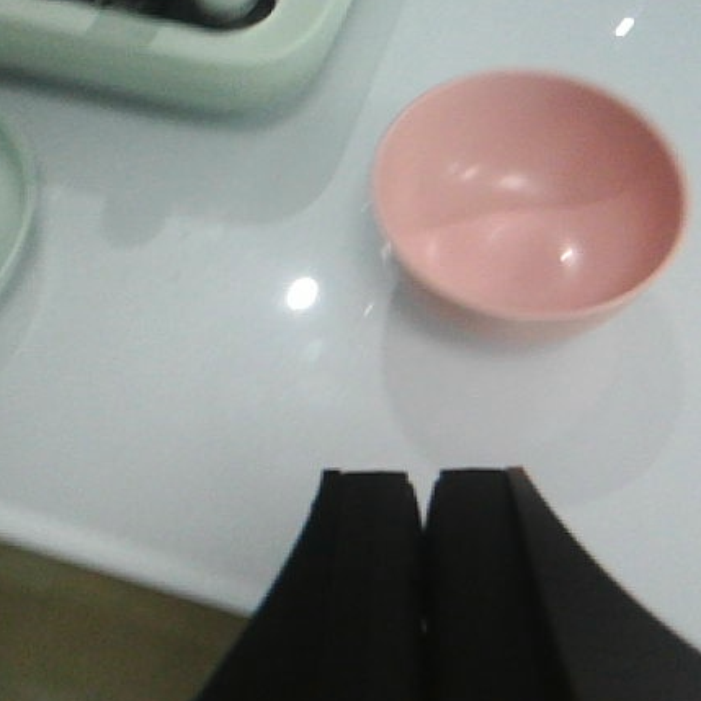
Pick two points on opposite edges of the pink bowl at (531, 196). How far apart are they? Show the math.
True size: about 12.9 cm
Edge pixels: (375, 195), (683, 195)
Apparent size = 683 - 375 = 308 px
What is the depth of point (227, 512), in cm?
32.0
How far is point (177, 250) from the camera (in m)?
0.386
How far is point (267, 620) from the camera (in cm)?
8.0
